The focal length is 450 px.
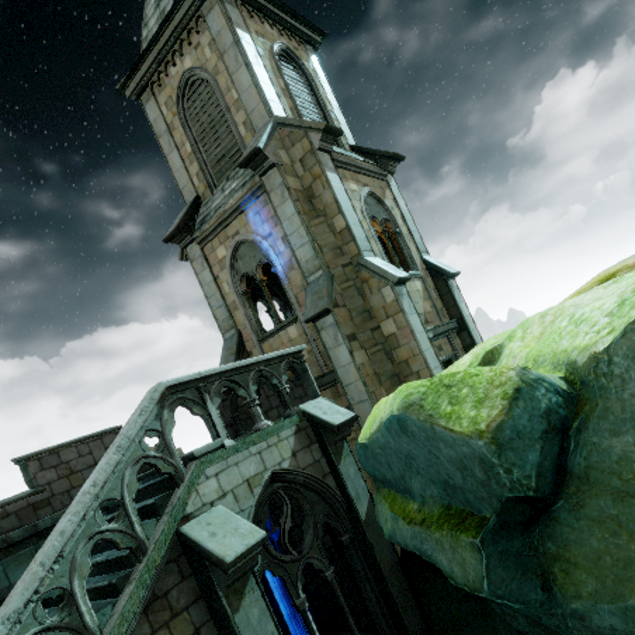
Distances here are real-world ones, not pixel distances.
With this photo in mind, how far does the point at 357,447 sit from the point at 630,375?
14.1 feet

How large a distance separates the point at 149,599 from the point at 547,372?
18.5 ft

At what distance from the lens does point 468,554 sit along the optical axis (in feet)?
14.2

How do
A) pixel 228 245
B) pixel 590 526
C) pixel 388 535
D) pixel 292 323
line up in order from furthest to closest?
pixel 228 245 > pixel 292 323 > pixel 388 535 > pixel 590 526

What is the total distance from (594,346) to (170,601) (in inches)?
239

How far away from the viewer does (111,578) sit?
19.2 feet

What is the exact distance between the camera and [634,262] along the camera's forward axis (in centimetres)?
701

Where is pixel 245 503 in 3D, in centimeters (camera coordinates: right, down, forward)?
(-114, 298, 703)

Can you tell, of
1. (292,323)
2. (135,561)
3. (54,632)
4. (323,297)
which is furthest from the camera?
(292,323)

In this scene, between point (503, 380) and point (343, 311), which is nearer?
point (503, 380)

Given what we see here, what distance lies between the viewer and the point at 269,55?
15837 mm

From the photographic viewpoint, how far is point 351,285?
43.1 ft

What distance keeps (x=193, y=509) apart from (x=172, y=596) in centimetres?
112

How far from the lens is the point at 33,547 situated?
7.06m

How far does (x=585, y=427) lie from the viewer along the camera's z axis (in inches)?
154

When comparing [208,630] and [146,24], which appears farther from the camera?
[146,24]

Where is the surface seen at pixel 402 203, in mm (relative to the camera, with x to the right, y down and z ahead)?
(3229, -4186, 17053)

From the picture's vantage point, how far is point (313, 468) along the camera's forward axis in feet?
27.5

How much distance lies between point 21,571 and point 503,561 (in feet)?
22.8

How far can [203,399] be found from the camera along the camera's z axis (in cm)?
750

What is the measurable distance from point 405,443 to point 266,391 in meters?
7.28

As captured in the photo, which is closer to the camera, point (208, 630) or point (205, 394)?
point (208, 630)

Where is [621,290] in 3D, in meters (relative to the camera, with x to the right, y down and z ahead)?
(3.45, -0.31, 4.83)
